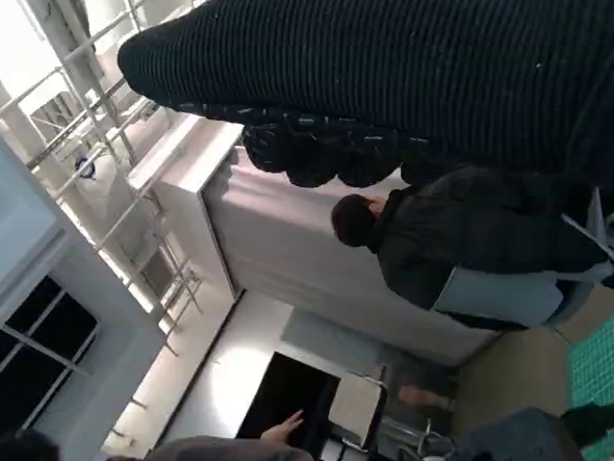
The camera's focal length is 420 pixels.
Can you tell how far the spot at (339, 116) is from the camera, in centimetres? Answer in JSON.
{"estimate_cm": 6.4}
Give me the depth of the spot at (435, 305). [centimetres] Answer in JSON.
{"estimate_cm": 110.3}
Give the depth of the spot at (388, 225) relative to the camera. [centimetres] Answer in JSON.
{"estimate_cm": 119.5}
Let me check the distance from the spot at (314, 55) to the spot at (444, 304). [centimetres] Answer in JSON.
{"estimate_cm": 111.3}
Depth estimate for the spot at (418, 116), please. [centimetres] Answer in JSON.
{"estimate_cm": 6.0}
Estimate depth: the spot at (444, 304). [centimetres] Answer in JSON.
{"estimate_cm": 109.2}
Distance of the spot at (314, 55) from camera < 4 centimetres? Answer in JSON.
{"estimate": false}
